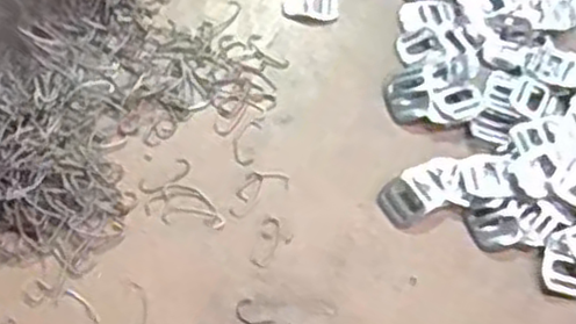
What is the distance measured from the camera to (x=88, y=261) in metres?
0.471

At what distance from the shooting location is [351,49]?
56.6 cm

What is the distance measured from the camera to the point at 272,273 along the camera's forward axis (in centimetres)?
47.7

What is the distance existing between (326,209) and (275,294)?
2.55 inches

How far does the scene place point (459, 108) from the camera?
0.536 metres

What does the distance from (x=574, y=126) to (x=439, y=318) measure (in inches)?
6.10

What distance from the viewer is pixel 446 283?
19.06 inches

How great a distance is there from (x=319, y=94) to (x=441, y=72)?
8.1 cm

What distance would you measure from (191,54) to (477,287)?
24.1 cm

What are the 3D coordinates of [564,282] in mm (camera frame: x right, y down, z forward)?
(160, 71, 483)

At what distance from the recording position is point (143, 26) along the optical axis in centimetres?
56.1

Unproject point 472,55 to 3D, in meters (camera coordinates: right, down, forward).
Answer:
(0.122, -0.071, 0.560)

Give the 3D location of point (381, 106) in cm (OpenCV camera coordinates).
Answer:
(6.1, -3.6, 54.3)

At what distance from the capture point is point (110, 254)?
1.559ft

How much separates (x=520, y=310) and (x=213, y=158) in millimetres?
206

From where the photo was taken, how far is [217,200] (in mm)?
500

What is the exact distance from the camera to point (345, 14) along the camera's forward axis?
1.903 ft
